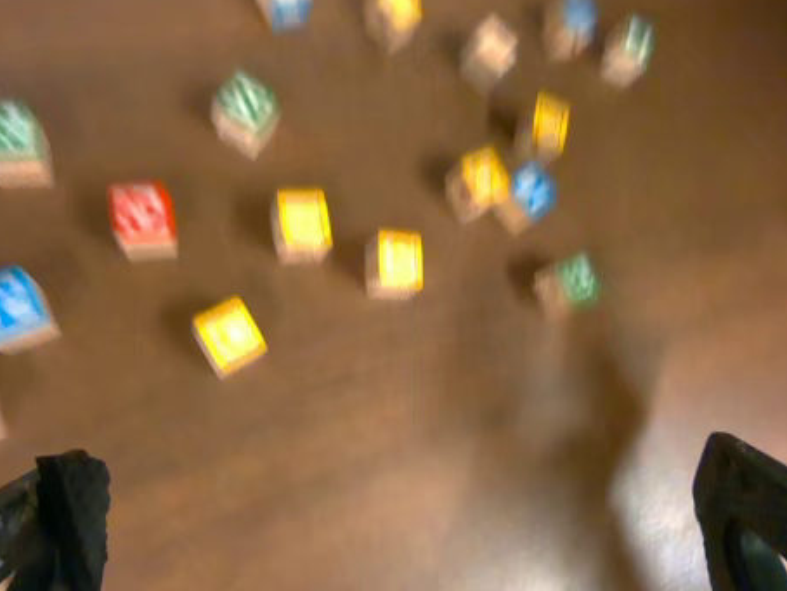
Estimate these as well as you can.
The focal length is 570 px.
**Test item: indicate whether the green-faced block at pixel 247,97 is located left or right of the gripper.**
left

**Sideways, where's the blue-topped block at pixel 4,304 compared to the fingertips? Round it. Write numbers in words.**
left: twenty centimetres

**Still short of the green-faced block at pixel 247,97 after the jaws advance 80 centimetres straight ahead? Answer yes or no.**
no

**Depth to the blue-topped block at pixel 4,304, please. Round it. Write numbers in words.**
twenty-nine centimetres

